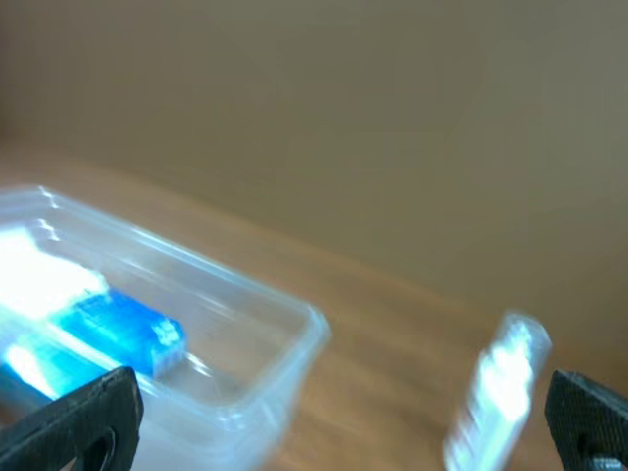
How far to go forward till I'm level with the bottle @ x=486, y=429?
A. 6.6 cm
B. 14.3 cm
B
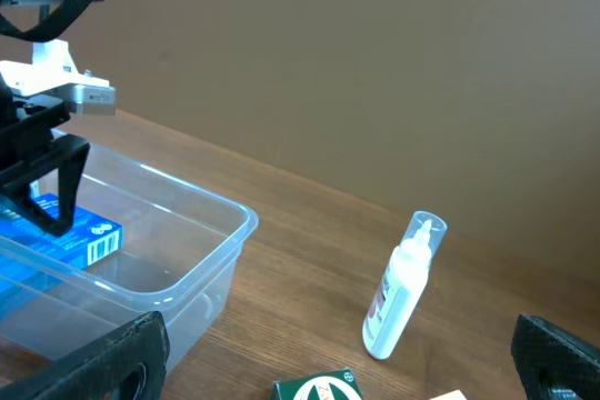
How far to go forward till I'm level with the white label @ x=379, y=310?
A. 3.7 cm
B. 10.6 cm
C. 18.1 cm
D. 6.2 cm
C
